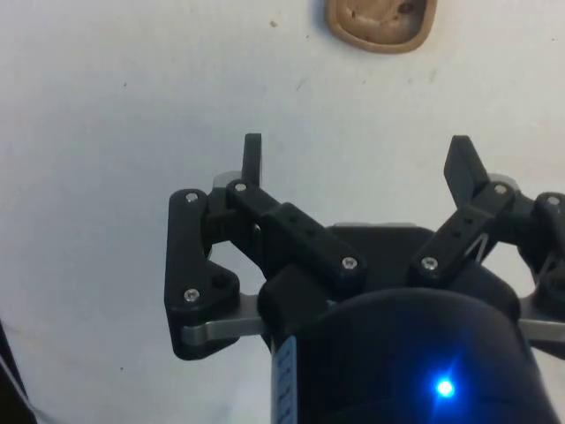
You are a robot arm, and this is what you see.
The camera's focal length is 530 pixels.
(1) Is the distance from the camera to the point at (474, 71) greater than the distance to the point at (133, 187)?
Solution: no
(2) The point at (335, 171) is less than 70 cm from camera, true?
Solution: yes
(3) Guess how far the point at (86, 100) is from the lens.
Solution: around 43.1 cm
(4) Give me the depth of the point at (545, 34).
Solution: around 38.8 cm
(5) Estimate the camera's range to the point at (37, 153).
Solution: around 46.0 cm
